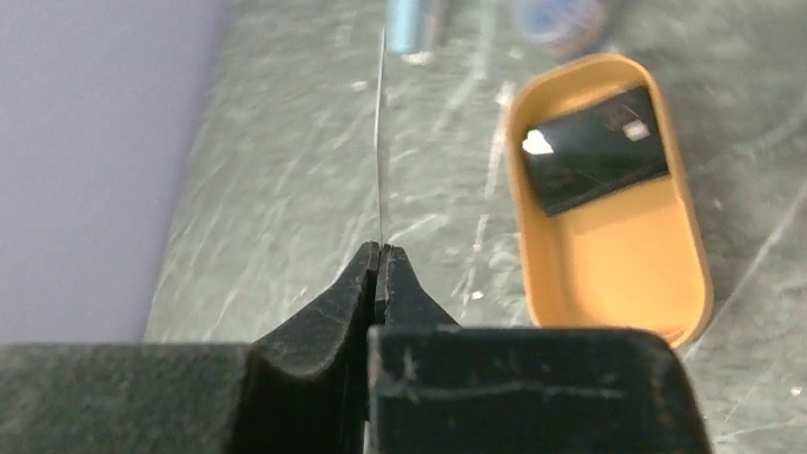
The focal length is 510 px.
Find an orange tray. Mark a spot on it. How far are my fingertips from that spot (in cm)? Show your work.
Where the fingertips would meet: at (384, 257), depth: about 14.9 cm
Orange tray: at (614, 257), depth: about 34.1 cm
Ahead = object depth - fingertip depth = 34.1 - 14.9 = 19.2 cm
Right of the fingertips: about 14.6 cm
Down from the fingertips: about 2.4 cm
Distance = sqrt(ahead^2 + right^2 + down^2) = sqrt(19.2^2 + 14.6^2 + 2.4^2) = 24.2 cm
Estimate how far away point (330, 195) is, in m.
0.54
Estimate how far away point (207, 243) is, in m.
0.66
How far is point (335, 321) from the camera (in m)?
0.09
